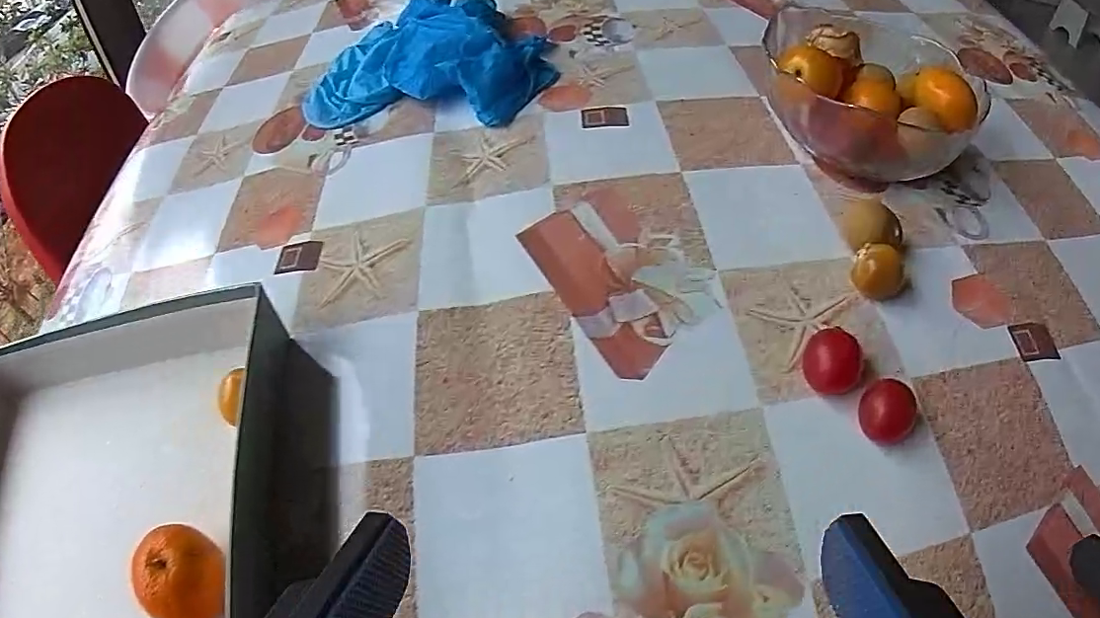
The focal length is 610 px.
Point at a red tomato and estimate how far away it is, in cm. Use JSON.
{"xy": [830, 360], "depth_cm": 20.7}
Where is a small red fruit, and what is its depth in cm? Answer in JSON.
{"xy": [885, 414], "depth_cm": 19.5}
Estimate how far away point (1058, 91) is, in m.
0.339
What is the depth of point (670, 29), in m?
0.380
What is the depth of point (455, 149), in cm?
30.8
